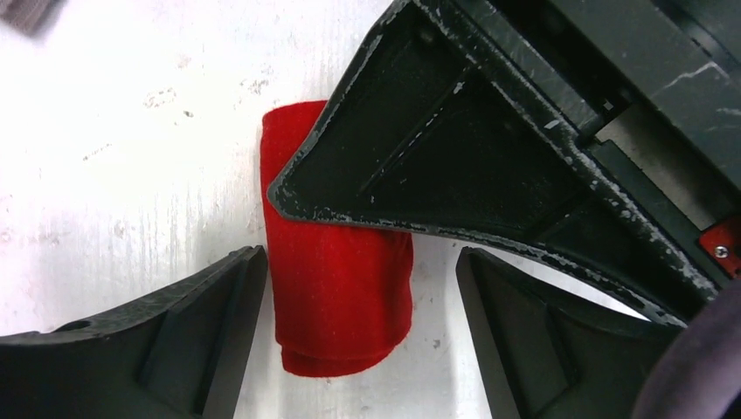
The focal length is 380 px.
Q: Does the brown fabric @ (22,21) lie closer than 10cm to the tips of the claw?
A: no
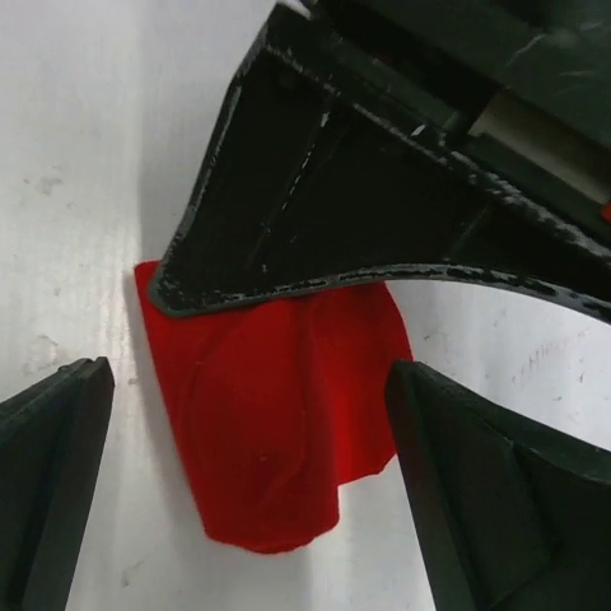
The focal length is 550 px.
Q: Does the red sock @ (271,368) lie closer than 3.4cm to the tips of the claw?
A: yes
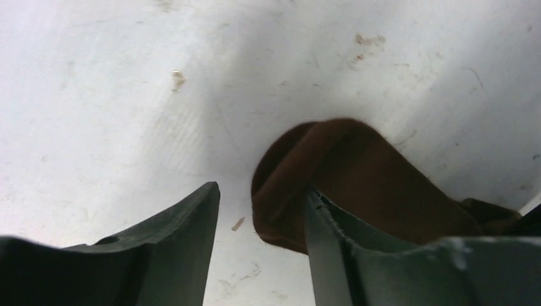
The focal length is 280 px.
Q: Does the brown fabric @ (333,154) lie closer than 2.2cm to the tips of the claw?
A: no
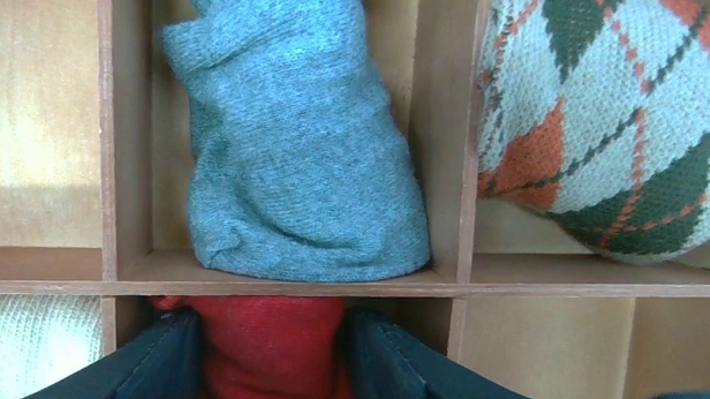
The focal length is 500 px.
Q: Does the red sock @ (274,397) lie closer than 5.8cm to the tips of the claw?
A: yes
